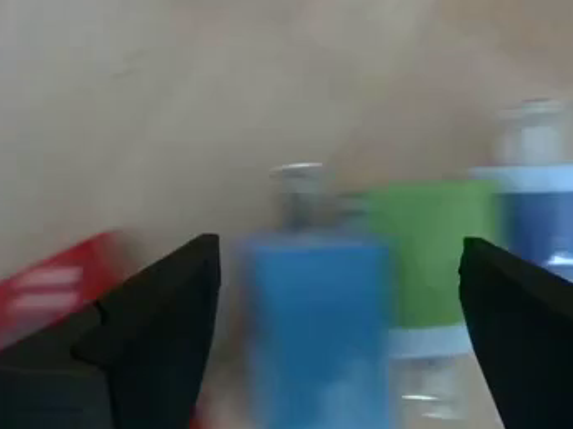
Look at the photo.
Work out how much the end effector should move sideways and vertically to point at the blue charger @ (316,343). [mm] Roughly is fine. Say it as you would aloud.
Answer: Four millimetres left and thirteen millimetres down
